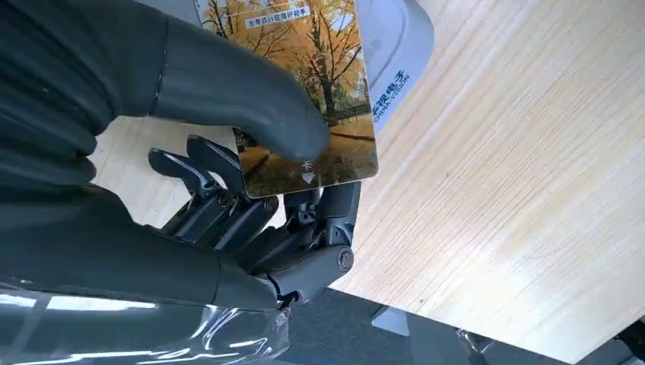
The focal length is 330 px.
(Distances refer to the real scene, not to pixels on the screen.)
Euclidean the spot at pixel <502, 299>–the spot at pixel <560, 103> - 200 millimeters
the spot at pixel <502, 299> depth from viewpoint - 313 millimeters
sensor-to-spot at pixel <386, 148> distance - 186 millimeters
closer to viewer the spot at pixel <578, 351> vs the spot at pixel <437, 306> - the spot at pixel <437, 306>
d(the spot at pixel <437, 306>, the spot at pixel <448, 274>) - 43 millimeters
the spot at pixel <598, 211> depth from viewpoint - 267 millimeters
